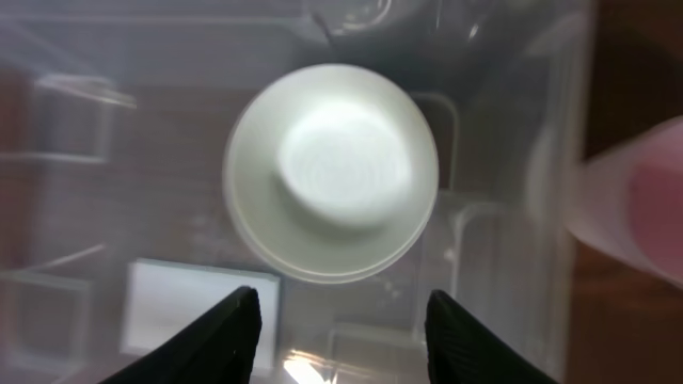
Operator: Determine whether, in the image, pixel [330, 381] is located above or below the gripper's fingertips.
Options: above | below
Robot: below
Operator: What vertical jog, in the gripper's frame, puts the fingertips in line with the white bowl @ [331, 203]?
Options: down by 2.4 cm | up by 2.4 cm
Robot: down by 2.4 cm
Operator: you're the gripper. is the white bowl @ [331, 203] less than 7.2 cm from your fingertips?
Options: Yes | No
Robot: No
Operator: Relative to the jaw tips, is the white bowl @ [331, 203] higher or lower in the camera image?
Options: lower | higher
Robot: higher
